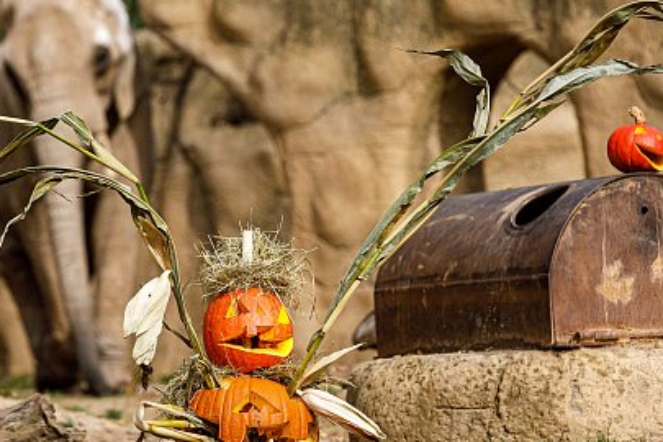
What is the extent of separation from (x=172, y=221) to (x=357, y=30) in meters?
3.68

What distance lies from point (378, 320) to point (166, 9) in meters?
6.24

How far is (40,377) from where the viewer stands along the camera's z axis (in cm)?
1520

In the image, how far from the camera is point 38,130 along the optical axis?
6.62 meters

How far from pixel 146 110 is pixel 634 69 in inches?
398

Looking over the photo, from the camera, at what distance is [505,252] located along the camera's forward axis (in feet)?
27.3

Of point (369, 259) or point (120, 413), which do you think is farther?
point (120, 413)

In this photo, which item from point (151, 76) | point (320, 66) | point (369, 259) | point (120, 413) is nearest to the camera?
point (369, 259)

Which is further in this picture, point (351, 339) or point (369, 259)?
point (351, 339)

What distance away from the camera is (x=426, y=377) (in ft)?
27.5

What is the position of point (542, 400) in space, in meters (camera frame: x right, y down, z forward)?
(0.93, 0.79, 7.90)

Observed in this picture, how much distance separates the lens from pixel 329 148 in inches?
574

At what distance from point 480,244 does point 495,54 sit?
19.9ft

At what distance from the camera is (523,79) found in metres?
15.6

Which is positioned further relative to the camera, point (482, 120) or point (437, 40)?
point (437, 40)

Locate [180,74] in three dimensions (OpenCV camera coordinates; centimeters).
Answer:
(-148, -145, 1751)

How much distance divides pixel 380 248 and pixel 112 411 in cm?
568

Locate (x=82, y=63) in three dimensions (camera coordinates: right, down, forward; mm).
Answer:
(-2140, -1360, 15238)

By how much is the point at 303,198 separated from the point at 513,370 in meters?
6.78

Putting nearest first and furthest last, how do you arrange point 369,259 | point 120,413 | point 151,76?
point 369,259
point 120,413
point 151,76

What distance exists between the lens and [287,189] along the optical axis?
14.8m

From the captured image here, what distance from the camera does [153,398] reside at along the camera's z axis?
1401cm

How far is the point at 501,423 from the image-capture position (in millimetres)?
8044
